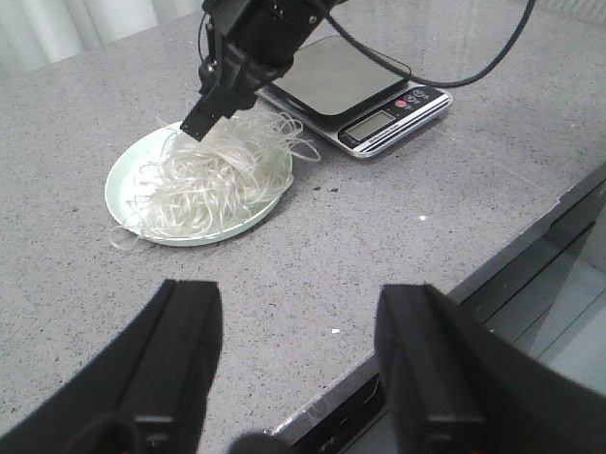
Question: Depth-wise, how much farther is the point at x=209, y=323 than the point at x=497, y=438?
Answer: Roughly 2.5 centimeters.

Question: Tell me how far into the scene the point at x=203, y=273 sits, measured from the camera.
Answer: Approximately 40.7 centimeters.

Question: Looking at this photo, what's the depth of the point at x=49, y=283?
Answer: I'd say 41.4 centimeters.

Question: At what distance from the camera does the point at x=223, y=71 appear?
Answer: The camera is 33.2 centimeters from the point at x=223, y=71.

